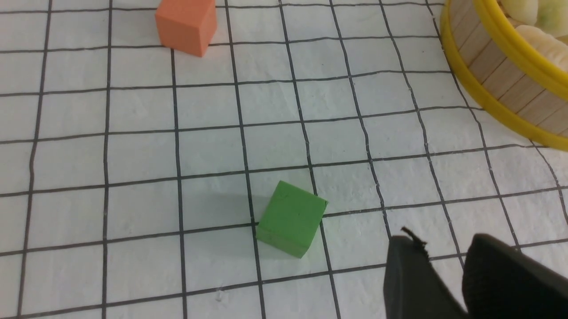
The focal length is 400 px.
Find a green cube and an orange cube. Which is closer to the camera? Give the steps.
Green cube: at (290, 219), depth ~ 24.9 cm
Orange cube: at (186, 17), depth ~ 30.4 cm
Comparison: 24.9 < 30.4
Answer: green cube
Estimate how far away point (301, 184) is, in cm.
29.7
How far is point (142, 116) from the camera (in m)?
0.303
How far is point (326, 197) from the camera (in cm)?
29.5
